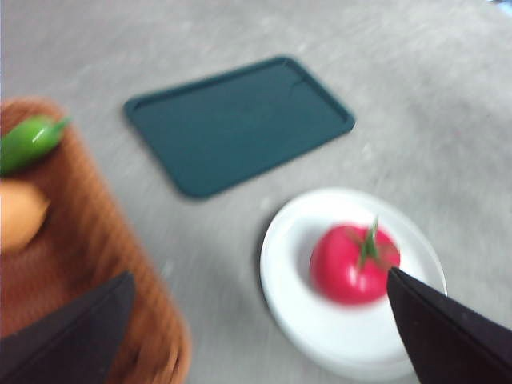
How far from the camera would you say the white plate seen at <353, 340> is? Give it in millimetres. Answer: 330 mm
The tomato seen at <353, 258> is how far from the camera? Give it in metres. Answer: 0.307 m
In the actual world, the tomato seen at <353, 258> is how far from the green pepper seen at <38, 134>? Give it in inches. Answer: 11.1 in
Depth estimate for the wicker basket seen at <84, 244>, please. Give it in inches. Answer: 12.5 in
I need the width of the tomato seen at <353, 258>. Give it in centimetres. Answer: 7.7 cm
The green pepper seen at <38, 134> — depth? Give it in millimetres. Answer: 303 mm
